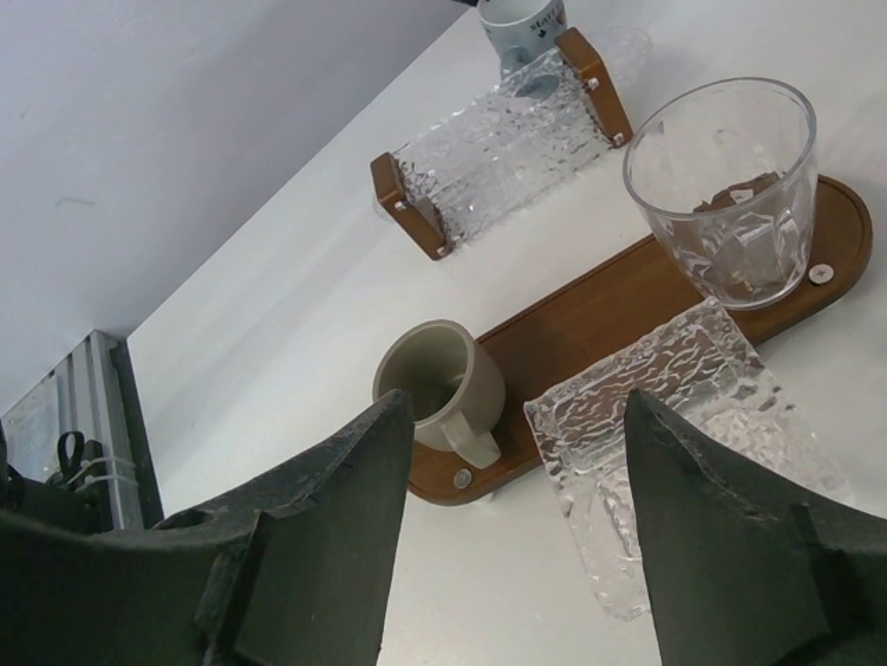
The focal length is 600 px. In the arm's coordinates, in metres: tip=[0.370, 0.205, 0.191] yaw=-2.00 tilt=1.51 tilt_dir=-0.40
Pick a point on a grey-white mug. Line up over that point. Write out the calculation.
Grey-white mug: at (437, 364)
Where the gripper would land: (703, 565)
Gap right in the picture ~ -0.125 m
Gap up in the picture ~ 0.119 m
Picture right, in the arm's axes = (cos(yaw), sin(yaw)) = (cos(-2.00), sin(-2.00)) = (-0.416, -0.909)
Picture up, in the arm's axes = (-sin(yaw), cos(yaw)) = (0.909, -0.416)
Move = gap right * picture right + gap up * picture up = -0.125 * (-0.416, -0.909) + 0.119 * (0.909, -0.416) = (0.160, 0.064) m
Goal = tip + move = (0.370, 0.205) + (0.160, 0.064) = (0.530, 0.269) m
Distance to move = sqrt(0.160**2 + 0.064**2) = 0.172 m
Lined up already (within 0.02 m)? 0.172 >= 0.02, so no
